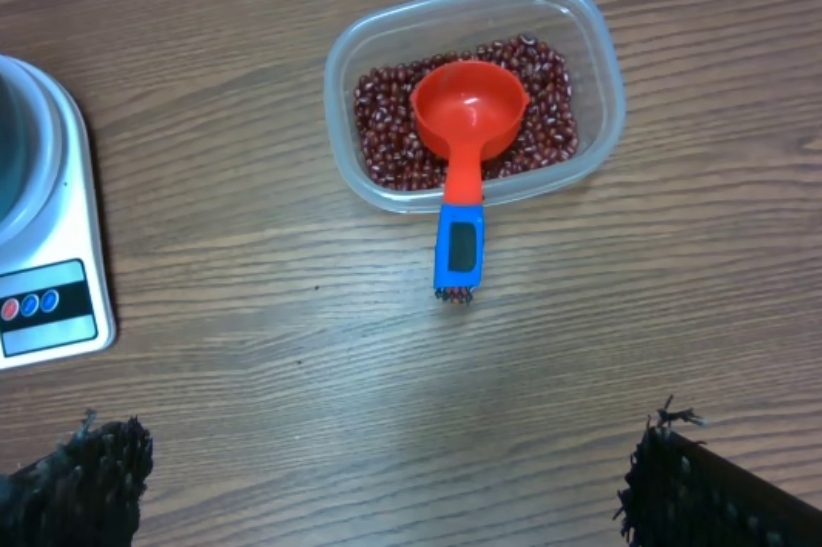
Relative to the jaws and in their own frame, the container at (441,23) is 25 millimetres to the right, 80 millimetres up and 252 millimetres forward.
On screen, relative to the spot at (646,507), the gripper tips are higher.
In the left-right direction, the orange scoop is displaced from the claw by 45 millimetres to the right.
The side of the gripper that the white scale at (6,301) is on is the left.
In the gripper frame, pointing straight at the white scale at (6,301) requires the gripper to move down.
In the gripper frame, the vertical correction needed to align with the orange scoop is 37 millimetres up.
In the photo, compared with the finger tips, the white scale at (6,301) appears higher.
